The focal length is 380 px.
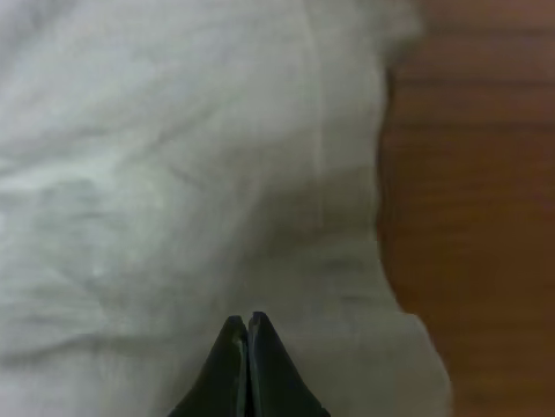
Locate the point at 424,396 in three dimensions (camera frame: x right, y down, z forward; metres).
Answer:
(0.045, 0.058, 0.119)

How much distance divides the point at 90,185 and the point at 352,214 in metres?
0.096

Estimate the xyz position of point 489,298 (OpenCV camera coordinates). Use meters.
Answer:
(0.067, 0.028, 0.124)

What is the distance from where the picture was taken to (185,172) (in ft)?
0.446

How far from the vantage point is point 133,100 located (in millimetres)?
142

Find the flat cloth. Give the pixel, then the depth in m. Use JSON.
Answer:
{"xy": [109, 174], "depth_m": 0.136}

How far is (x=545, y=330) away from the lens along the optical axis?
0.122 meters

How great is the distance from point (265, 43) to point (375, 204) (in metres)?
0.073

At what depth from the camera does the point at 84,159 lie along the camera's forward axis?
0.452ft

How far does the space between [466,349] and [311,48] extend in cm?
11.5

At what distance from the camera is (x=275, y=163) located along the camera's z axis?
0.135 meters

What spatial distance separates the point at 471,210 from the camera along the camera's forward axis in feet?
0.424

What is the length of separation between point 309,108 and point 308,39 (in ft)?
0.090

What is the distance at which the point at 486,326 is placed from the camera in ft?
0.402

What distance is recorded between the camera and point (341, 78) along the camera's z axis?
5.49 inches
